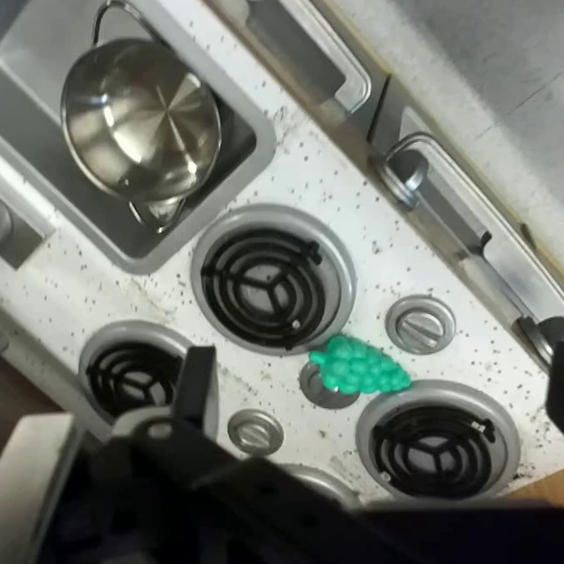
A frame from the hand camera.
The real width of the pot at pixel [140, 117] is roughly 127 mm.
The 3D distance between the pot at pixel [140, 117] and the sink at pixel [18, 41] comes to 138 mm.
